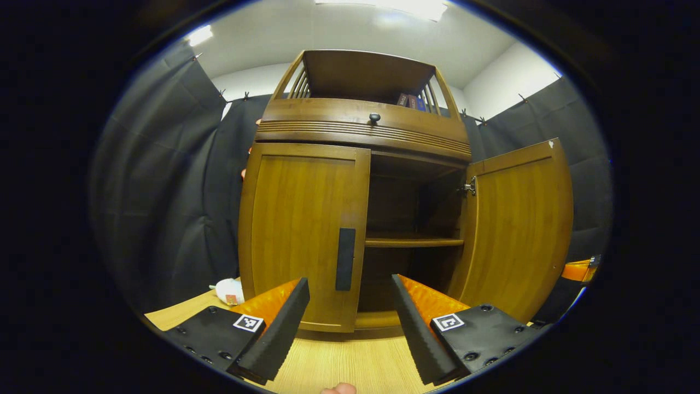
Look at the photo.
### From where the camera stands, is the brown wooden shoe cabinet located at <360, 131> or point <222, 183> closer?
the brown wooden shoe cabinet located at <360, 131>

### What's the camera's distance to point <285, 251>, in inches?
about 13.6 inches

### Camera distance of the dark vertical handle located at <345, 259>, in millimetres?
about 337 millimetres

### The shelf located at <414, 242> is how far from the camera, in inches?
about 14.4 inches

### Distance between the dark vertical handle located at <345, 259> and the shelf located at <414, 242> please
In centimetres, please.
about 15.9 centimetres

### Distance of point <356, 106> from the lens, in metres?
about 0.389 metres

